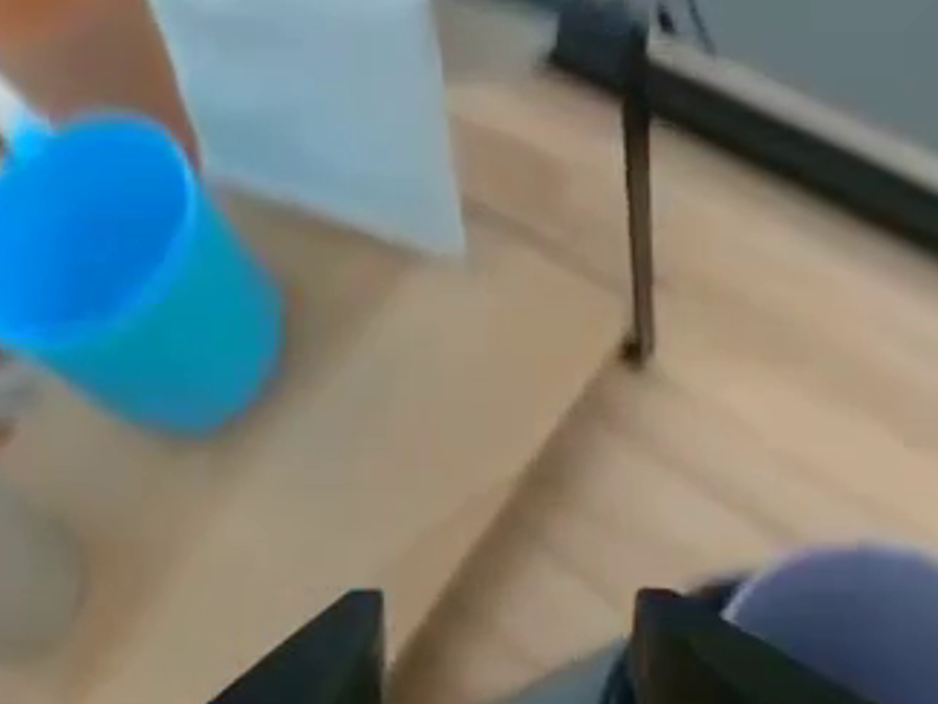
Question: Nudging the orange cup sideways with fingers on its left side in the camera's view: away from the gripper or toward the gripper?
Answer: toward the gripper

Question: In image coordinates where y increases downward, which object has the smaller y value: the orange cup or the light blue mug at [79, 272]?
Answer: the orange cup

